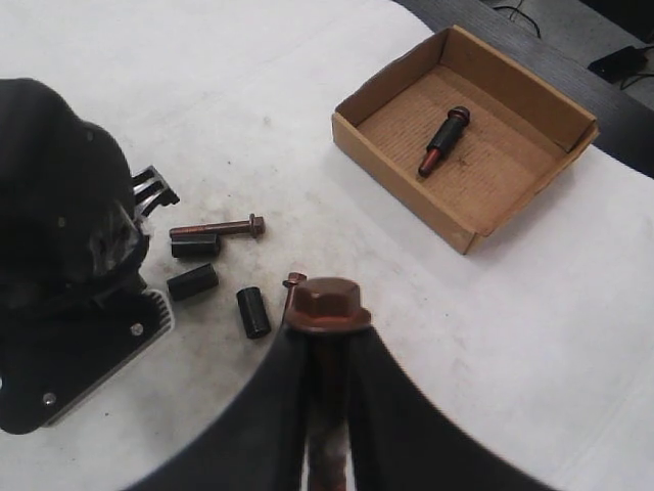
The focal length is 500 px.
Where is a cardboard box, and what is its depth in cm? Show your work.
Pixel: (527, 132)
Edge pixels: (399, 198), (518, 63)
Apparent size = sqrt((518 - 399)**2 + (198 - 63)**2) = 180 px
Real size ~ 15.9 cm
Distance = focal length * real size / apparent size = 500 * 15.9 / 180 = 44.2 cm
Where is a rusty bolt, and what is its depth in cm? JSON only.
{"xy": [325, 304], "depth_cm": 10.8}
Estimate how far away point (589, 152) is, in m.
0.44
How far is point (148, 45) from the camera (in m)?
0.50
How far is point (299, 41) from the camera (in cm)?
50.2
